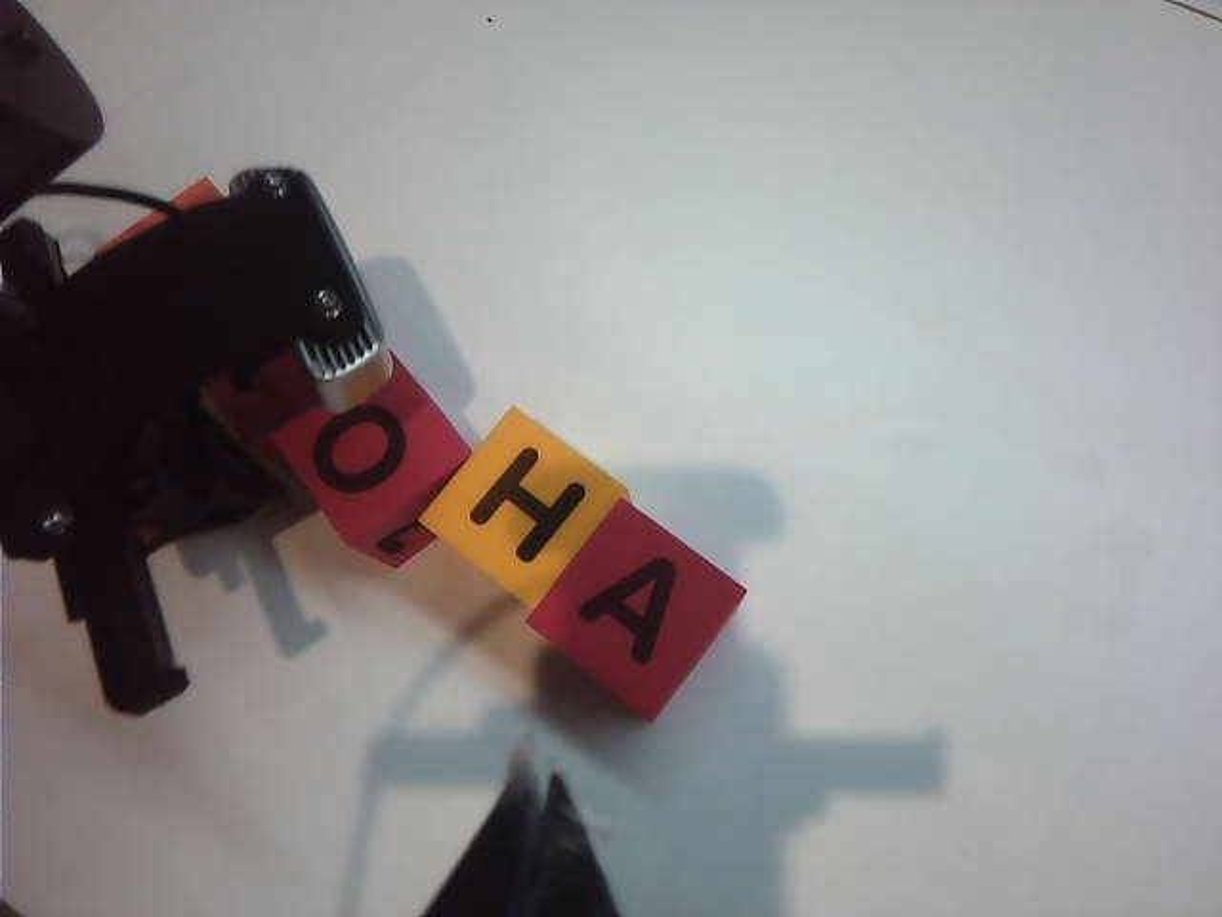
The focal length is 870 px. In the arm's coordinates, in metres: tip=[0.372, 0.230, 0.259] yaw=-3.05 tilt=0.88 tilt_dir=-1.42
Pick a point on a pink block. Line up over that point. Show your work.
Pink block: pixel (638, 606)
Going straight down, the gripper lands at: (640, 768)
Offset right in the image ≈ 0.001 m
Offset up in the image ≈ 0.048 m
Image right, in the arm's axes = (cos(yaw), sin(yaw)) = (cos(-3.05), sin(-3.05)) = (-0.996, -0.091)
Image up, in the arm's axes = (-sin(yaw), cos(yaw)) = (0.091, -0.996)
Move = offset right · image right + offset up · image up = 0.001 · (-0.996, -0.091) + 0.048 · (0.091, -0.996) = (0.003, -0.048) m
Goal = tip + move = (0.372, 0.230) + (0.003, -0.048) = (0.375, 0.182) m
Length of the move = √(0.003² + (-0.048)²) = 0.048 m
Lined up already (within 0.02 m)? 0.048 ≥ 0.02, so no
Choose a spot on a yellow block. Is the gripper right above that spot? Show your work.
Yellow block: pixel (527, 497)
Going straight down, the gripper lands at: (640, 768)
Offset right in the image ≈ -0.036 m
Offset up in the image ≈ 0.083 m
Image right, in the arm's axes = (cos(yaw), sin(yaw)) = (cos(-3.05), sin(-3.05)) = (-0.996, -0.091)
Image up, in the arm's axes = (-sin(yaw), cos(yaw)) = (0.091, -0.996)
Move = offset right · image right + offset up · image up = -0.036 · (-0.996, -0.091) + 0.083 · (0.091, -0.996) = (0.043, -0.079) m
Goal = tip + move = (0.372, 0.230) + (0.043, -0.079) = (0.415, 0.151) m
Length of the move = √(0.043² + (-0.079)²) = 0.090 m
Lined up (within 0.02 m)? 0.090 ≥ 0.02, so no
